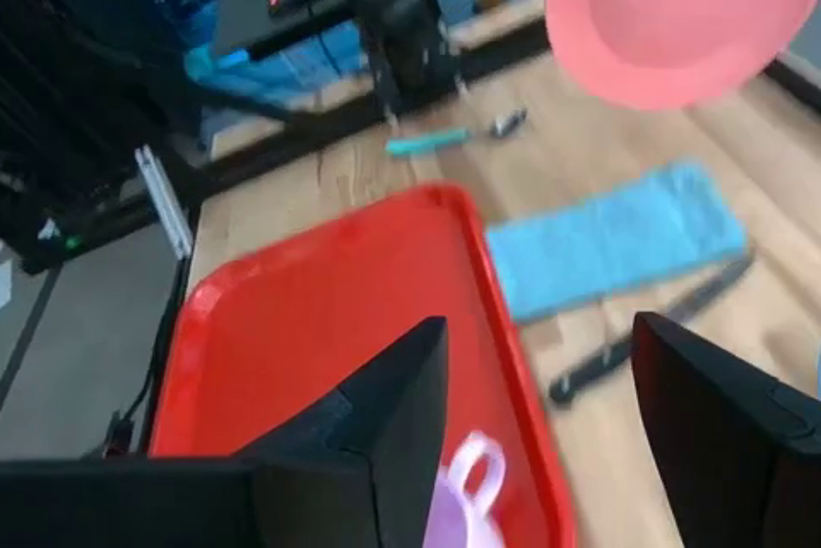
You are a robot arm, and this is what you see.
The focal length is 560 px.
How far is it, along the gripper's heading, from the fingertips to the knife seen at column 606, row 360?
[A] 183mm
[B] 281mm
B
How far apart are the fingertips and the teal cloth seen at column 652, row 230?
[A] 1510mm
[B] 428mm
[C] 804mm
B
